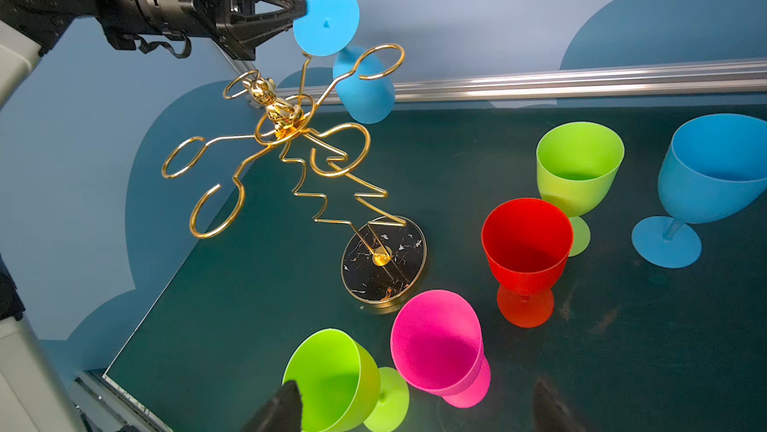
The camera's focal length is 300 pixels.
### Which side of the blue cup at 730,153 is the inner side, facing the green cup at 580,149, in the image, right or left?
left

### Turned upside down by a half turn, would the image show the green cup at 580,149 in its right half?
no

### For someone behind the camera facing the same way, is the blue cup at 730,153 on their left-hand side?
no

